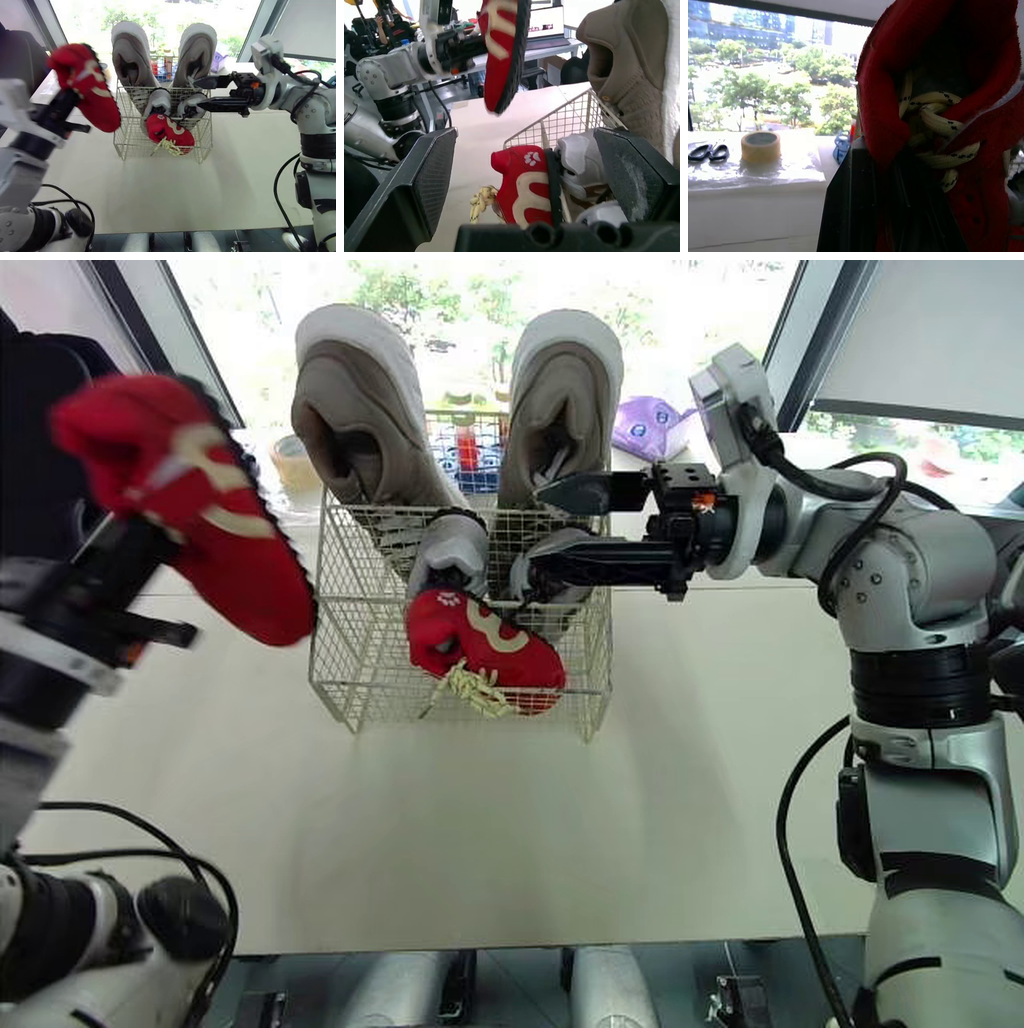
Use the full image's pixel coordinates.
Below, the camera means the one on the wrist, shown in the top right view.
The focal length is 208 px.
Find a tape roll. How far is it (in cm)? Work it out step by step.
Pixel: (760, 146)
Edge pixels: (742, 147), (779, 147)
Size in the image = 779 - 742 = 37 px
Real size ≈ 9.4 cm
Depth = focal length * real size / size in the image = 208 * 9.4 / 37 = 52.8 cm
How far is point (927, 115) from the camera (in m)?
0.070
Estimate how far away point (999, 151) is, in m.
0.071
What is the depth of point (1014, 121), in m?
0.068
